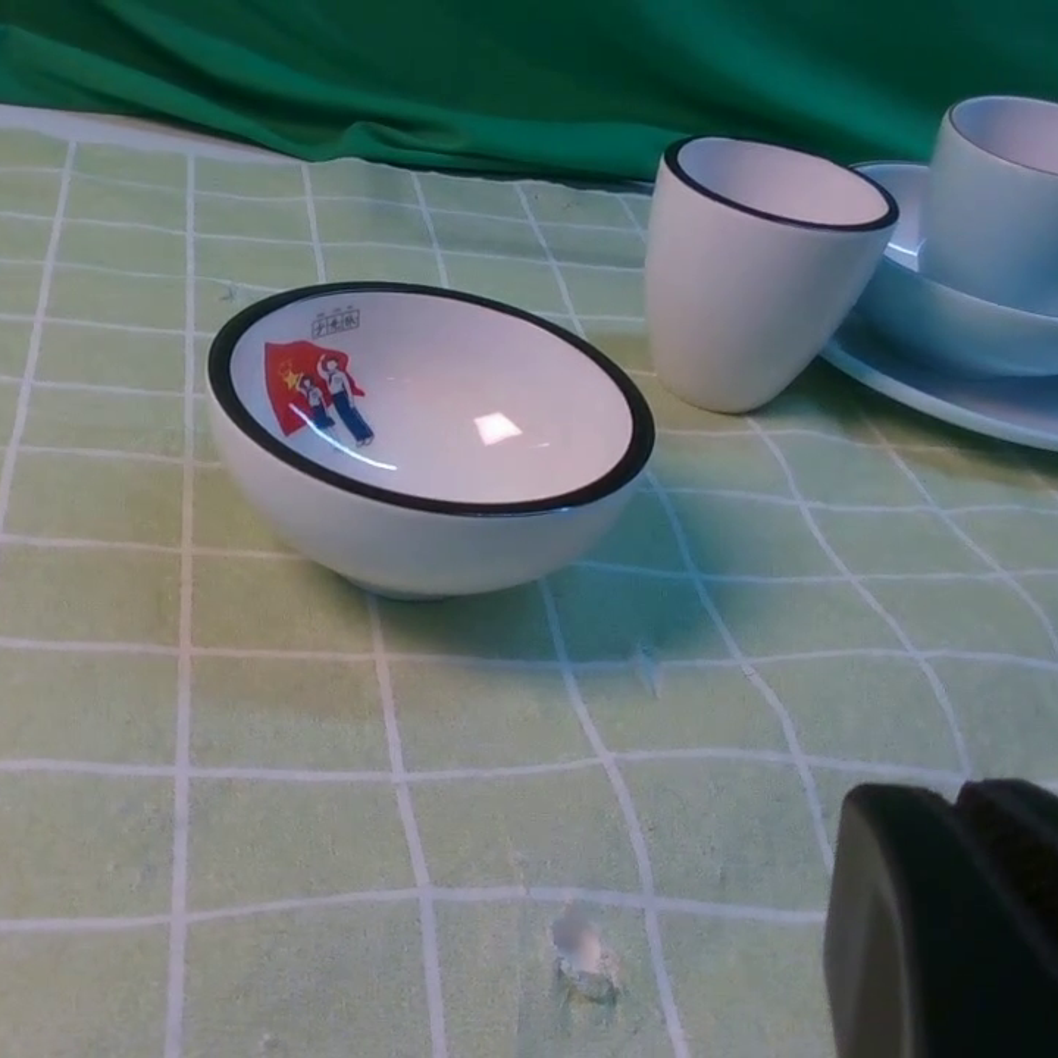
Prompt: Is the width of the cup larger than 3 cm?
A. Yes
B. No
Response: A.

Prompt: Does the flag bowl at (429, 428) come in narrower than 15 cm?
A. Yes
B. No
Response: A.

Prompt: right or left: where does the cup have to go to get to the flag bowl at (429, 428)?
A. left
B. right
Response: A.

